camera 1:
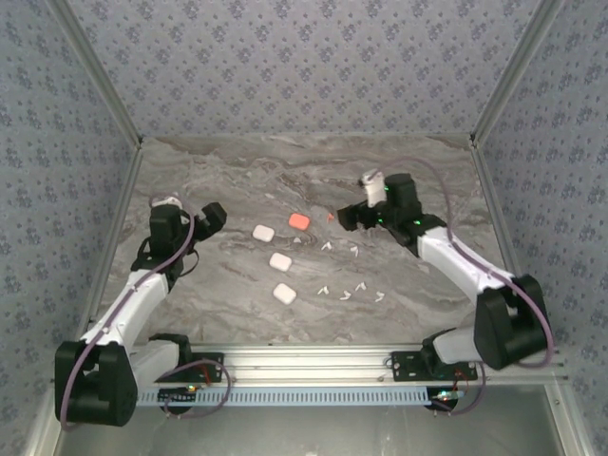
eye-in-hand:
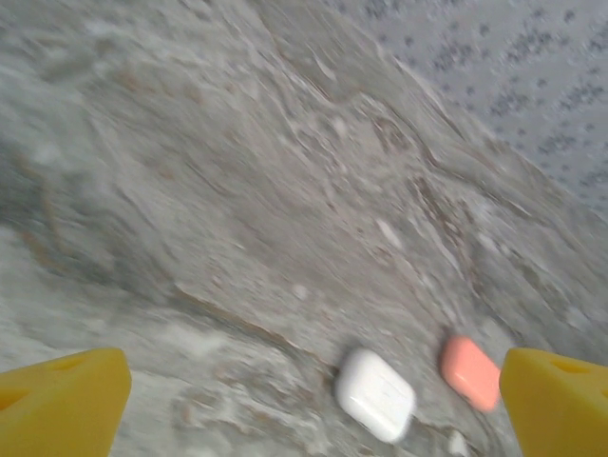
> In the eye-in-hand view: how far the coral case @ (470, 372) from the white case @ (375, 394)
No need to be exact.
11 centimetres.
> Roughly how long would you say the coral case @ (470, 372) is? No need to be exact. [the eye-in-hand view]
6 centimetres.
